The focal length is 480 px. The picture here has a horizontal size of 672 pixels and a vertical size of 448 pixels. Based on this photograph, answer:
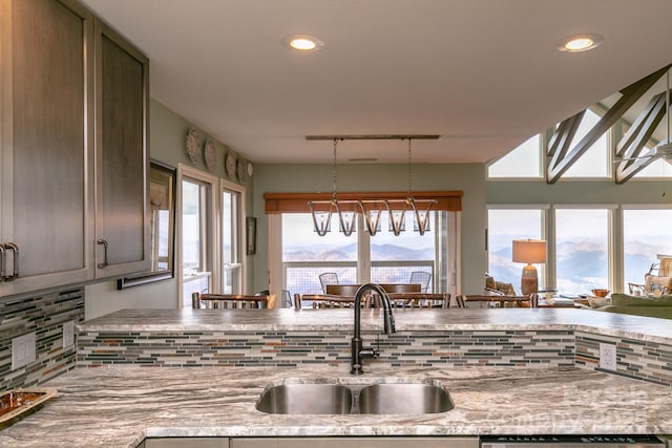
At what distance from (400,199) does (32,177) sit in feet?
16.5

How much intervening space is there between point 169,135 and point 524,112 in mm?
2537

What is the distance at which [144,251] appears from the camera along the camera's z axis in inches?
84.1

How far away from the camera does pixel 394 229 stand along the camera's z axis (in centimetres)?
378

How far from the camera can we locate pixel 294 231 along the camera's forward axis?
6.34 meters

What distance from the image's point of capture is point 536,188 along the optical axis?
28.5 feet

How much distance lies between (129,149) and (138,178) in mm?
138

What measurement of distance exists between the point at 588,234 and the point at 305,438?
8.79 metres

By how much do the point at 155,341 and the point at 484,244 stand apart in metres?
4.99

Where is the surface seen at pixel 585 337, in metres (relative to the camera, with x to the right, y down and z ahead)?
(1.03, 0.47, 1.97)

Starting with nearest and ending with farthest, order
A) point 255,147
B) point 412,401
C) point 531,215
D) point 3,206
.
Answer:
point 3,206 → point 412,401 → point 255,147 → point 531,215

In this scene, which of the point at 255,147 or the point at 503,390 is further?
the point at 255,147

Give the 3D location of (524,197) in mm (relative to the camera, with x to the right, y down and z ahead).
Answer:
(3431, -478, 8664)

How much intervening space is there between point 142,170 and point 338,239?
4.38 m

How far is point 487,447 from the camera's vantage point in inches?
55.3

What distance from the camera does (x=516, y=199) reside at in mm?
8664

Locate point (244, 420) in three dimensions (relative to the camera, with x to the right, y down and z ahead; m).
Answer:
(-0.28, 0.60, 1.46)

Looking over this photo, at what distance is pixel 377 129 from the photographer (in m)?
4.02

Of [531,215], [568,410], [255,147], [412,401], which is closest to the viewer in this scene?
[568,410]

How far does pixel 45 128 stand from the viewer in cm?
145

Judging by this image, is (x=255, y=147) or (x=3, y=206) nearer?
(x=3, y=206)

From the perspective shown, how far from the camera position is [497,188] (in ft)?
28.6
